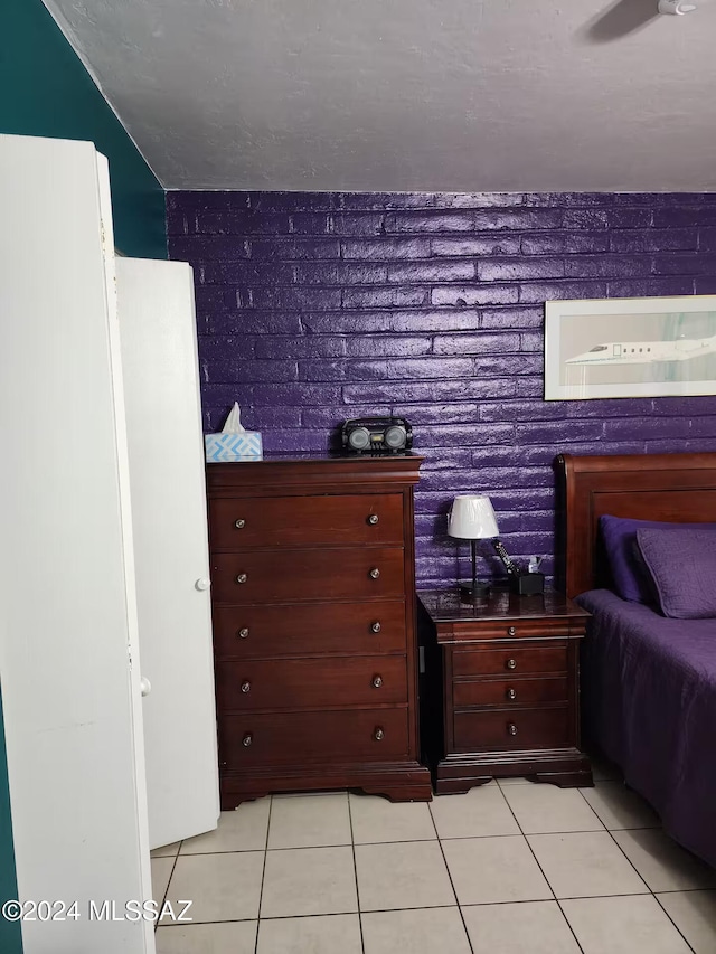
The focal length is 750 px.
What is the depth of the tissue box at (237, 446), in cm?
292.2
